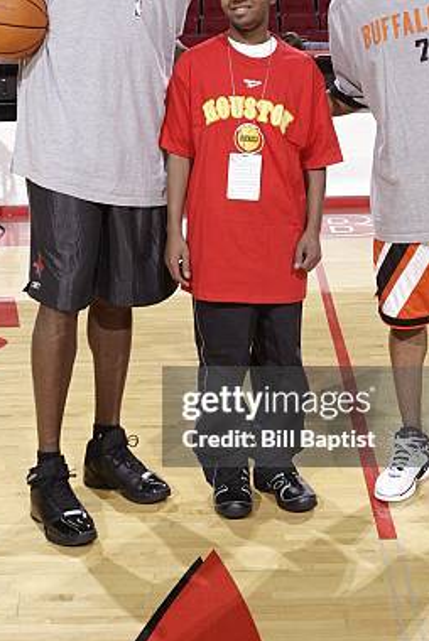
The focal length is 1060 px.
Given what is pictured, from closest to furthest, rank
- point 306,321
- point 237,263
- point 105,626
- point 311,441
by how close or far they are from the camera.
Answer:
point 105,626
point 237,263
point 311,441
point 306,321

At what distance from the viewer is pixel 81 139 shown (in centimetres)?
248

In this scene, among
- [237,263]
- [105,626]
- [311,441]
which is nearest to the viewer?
[105,626]

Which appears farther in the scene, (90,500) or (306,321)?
(306,321)

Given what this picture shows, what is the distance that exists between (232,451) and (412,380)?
0.52 meters

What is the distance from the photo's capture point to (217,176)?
8.57 feet

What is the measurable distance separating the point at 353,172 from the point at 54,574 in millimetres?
4833

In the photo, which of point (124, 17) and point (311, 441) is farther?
point (311, 441)

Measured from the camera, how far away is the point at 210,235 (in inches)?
103

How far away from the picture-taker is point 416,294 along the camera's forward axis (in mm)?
2738

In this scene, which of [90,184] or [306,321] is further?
[306,321]

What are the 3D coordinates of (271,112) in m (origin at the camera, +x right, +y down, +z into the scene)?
(0.14, -0.51, 2.58)

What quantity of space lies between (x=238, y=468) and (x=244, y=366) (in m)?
0.27

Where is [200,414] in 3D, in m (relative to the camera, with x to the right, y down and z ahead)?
(-0.04, 0.24, 2.79)

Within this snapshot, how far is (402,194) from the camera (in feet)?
8.76

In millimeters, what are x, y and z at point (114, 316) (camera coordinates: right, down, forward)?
(-260, -12, 2758)

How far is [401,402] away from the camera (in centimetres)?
290

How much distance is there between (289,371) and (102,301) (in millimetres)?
515

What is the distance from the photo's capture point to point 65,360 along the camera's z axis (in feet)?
8.65

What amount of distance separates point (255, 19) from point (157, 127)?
1.18 ft

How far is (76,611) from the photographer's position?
228 centimetres

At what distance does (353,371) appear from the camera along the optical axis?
3.79 m

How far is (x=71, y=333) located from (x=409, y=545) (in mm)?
961
